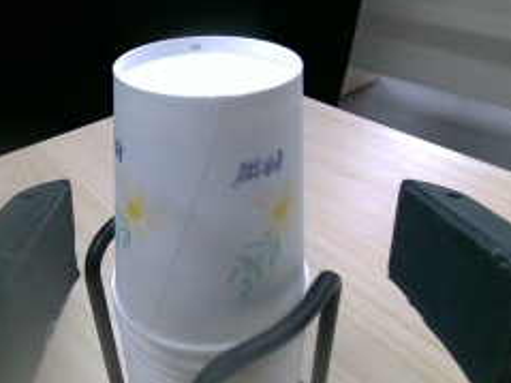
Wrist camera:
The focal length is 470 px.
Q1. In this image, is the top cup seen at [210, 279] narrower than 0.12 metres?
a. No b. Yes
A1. b. Yes

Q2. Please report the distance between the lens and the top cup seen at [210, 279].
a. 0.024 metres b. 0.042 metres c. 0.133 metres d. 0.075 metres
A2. c. 0.133 metres

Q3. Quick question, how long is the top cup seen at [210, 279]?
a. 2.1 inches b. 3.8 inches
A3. b. 3.8 inches

